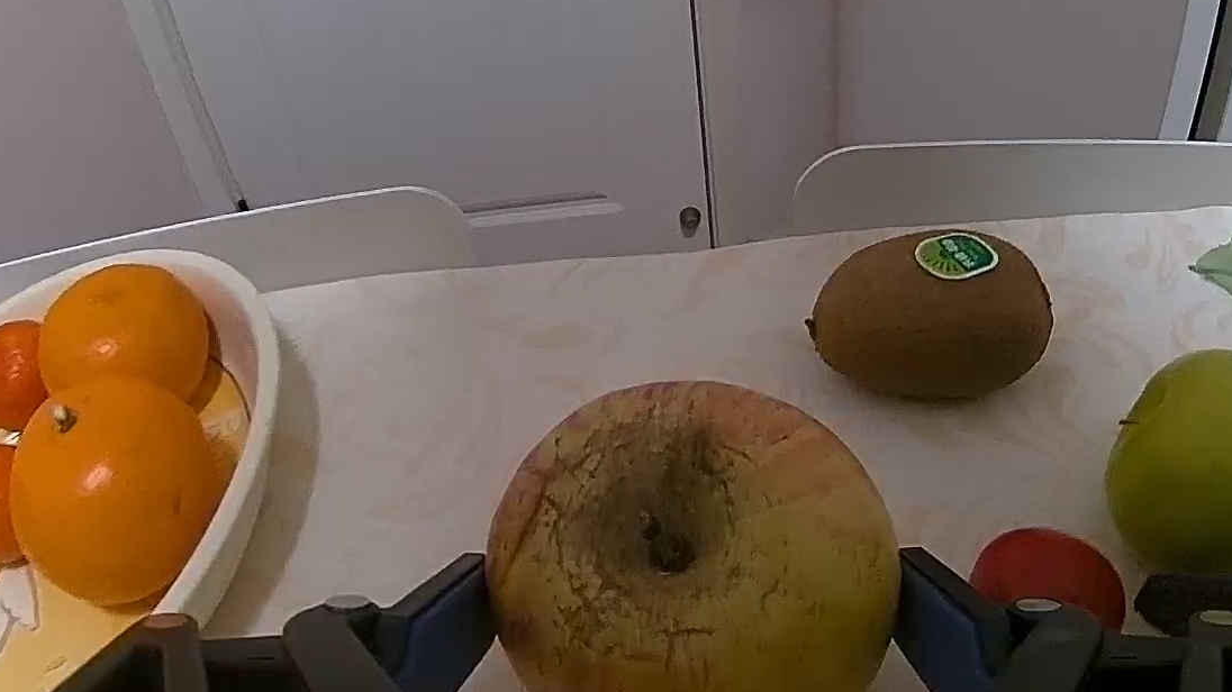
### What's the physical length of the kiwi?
6.3 cm.

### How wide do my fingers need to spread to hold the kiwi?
4.4 cm.

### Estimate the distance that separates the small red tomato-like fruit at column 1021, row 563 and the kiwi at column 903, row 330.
6.9 cm.

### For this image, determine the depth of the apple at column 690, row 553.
12.2 cm.

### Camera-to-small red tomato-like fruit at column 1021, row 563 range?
15.8 cm.

